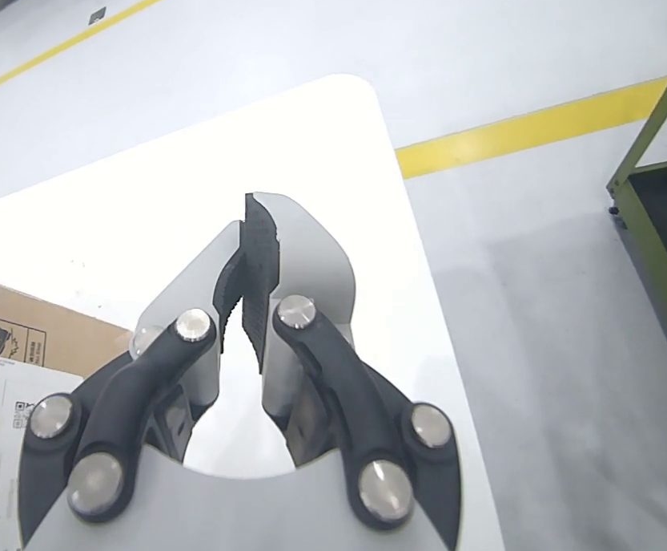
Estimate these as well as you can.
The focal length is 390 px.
Looking through the camera, the label at (20, 401) is about 0.214 meters away.
Between pixel (59, 463) and pixel (504, 158), the greater distance from the camera belongs to pixel (504, 158).
Of pixel (528, 305) and pixel (414, 123), the more remote from the camera is pixel (414, 123).
Pixel (578, 28) is at a depth of 1.099 meters.
As far as I can tell, pixel (375, 285) is 0.317 meters from the camera.
Between pixel (504, 158) and the label at (20, 401), the distance is 1.069 meters.
From the lens, pixel (195, 284) is about 0.097 meters away.
